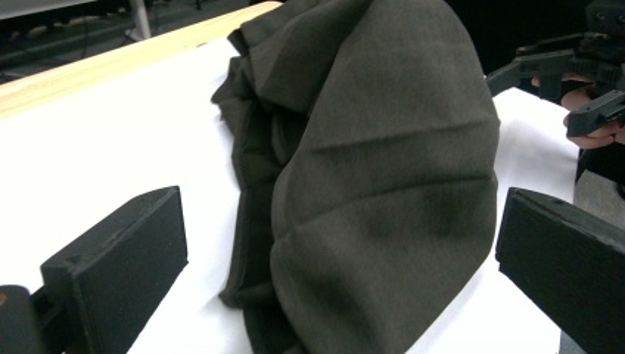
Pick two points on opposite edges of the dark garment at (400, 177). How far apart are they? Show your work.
Physical size: about 19.9 cm
Opposite edges: (238, 177), (494, 177)
Size in pixels = 494 - 238 = 256 px
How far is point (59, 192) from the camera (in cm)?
27.3
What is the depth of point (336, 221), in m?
0.19
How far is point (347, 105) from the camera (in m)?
0.19
